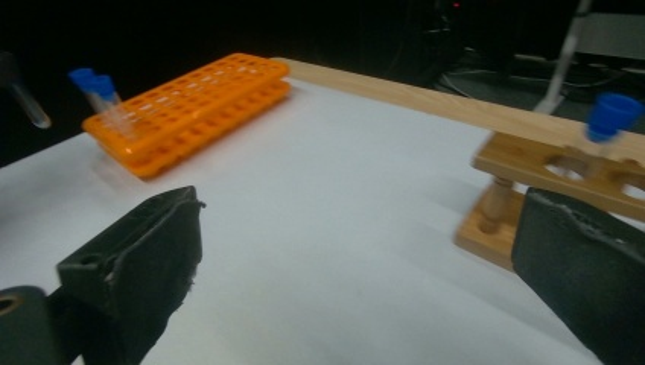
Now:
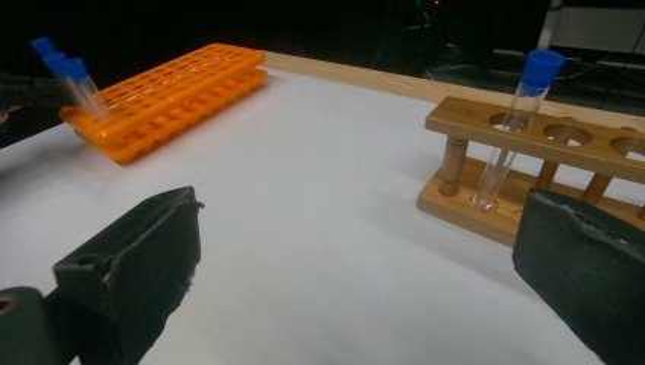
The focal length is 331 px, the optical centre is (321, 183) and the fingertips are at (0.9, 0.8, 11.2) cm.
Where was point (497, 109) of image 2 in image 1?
[551, 150]
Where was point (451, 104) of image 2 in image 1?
[500, 141]
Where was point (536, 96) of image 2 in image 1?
[603, 144]
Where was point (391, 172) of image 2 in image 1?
[424, 200]
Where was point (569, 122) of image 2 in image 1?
[636, 169]
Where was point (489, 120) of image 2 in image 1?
[543, 163]
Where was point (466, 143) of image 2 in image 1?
[512, 183]
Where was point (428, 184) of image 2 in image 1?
[466, 219]
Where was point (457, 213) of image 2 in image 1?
[497, 252]
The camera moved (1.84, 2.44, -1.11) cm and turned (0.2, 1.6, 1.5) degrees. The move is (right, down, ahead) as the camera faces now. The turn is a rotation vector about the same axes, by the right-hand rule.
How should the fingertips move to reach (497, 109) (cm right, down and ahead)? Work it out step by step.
Same point in image 1: (551, 150)
Lens distortion: small
Corrected for the turn = (551, 150) rotated by (-0.2, -1.6, -1.5) degrees = (537, 146)
Shift in x = 537 − 497 = 40 px
Pixels from centre = 537 − 321 = 216 px
Depth = (focal length × move right − pixels from centre × move ahead) / shift = (331 × 1.84 − 216 × (-1.11)) / 40 = (609.04 − (-239.76)) / 40 = 848.8 / 40 = 21.2 cm
Right of the camera = (x − centre x) × depth / focal length = (497 − 321) × 21.2 / 331 = 11.3 cm
Down from the camera = (y − centre y) × depth / focal length = (109 − 183) × 21.2 / 331 = -4.7 cm
From the fingertips = (right, down, depth) − fingertips = (11.3, -4.7, 21.2) − (0.9, 0.8, 11.2) = (10.4, -5.5, 10.0) cm
Would the fingertips close on that exact spot? no
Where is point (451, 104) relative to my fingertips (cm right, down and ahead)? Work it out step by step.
Same point in image 1: (500, 141)
Lens distortion: small
Corrected for the turn = (500, 141) rotated by (-0.2, -1.6, -1.5) degrees = (487, 138)
Shift in x = 487 − 451 = 36 px
Pixels from centre = 487 − 321 = 166 px
Depth = (focal length × move right − pixels from centre × move ahead) / shift = (331 × 1.84 − 166 × (-1.11)) / 36 = (609.04 − (-184.26)) / 36 = 793.3 / 36 = 22.0 cm
Right of the camera = (x − centre x) × depth / focal length = (451 − 321) × 22.0 / 331 = 8.6 cm
Down from the camera = (y − centre y) × depth / focal length = (104 − 183) × 22.0 / 331 = -5.3 cm
From the fingertips = (right, down, depth) − fingertips = (8.6, -5.3, 22.0) − (0.9, 0.8, 11.2) = (7.7, -6.1, 10.8) cm
Would the fingertips close on that exact spot? no
